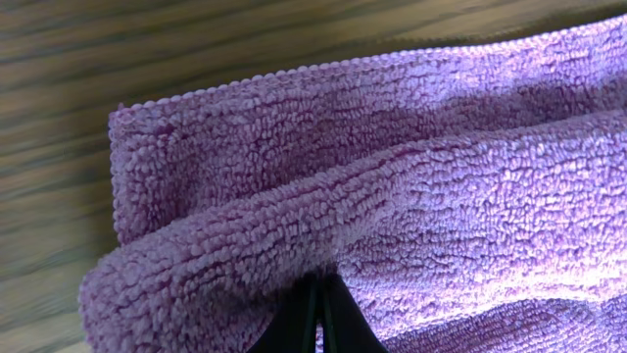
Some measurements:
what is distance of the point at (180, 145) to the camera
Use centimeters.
7.8 cm
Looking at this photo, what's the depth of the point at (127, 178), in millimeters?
76 mm
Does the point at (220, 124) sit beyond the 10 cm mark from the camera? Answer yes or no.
no
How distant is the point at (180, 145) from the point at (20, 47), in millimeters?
40 mm
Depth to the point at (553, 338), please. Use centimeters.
10.1 cm
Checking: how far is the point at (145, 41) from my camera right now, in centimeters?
7.6 cm
